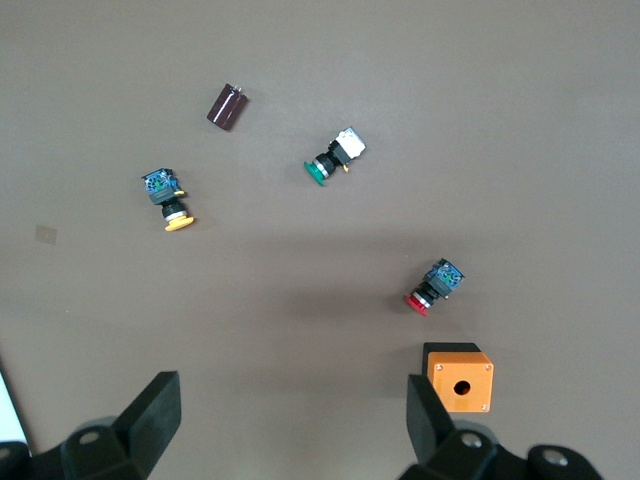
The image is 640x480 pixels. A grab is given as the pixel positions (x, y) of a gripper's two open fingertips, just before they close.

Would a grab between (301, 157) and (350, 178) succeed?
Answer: Yes

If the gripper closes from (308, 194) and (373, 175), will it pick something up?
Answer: No

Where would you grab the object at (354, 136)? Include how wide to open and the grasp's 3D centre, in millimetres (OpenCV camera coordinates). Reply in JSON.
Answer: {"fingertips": [[322, 140], [351, 177]], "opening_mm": 61, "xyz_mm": [19, -108, 508]}

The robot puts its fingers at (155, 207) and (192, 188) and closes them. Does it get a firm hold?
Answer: Yes

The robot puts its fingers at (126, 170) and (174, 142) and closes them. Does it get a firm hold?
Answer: No

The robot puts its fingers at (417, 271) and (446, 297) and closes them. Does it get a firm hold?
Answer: Yes

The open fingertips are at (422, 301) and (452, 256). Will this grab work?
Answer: No

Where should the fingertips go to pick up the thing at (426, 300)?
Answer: [[406, 304], [452, 259]]

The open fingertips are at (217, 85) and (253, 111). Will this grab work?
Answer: Yes

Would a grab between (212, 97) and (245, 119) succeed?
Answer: Yes

